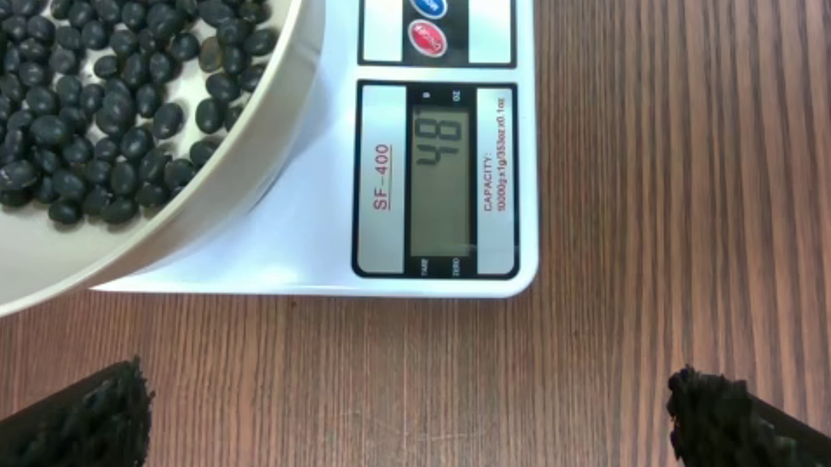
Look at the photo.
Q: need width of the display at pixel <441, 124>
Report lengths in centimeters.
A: 2.0 cm
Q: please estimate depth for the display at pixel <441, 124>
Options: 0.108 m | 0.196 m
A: 0.196 m
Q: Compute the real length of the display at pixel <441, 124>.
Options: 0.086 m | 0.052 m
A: 0.052 m
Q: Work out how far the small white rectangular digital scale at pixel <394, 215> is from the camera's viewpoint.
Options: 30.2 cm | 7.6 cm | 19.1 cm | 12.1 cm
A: 19.1 cm
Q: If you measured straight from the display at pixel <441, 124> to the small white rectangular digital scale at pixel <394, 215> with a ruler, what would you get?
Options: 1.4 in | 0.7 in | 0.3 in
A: 1.4 in
